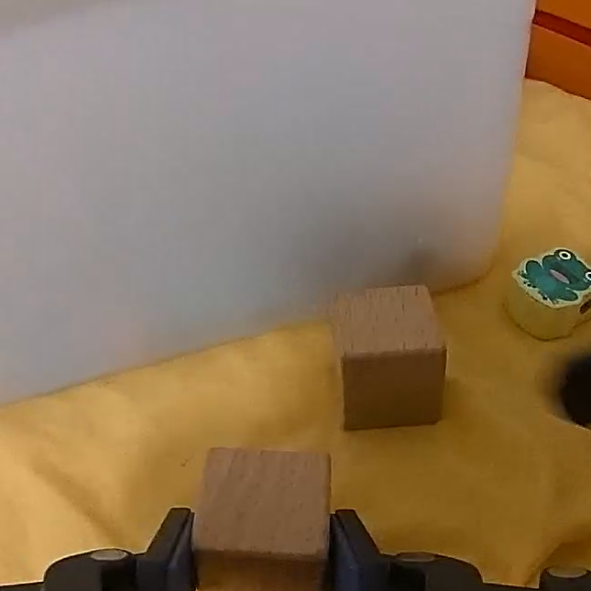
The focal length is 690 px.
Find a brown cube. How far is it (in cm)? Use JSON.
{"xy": [259, 537], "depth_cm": 13.3}
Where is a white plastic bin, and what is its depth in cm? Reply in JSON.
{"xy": [45, 144], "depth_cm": 15.1}
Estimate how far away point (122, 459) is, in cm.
19.0
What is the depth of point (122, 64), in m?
0.142
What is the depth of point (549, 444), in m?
0.177
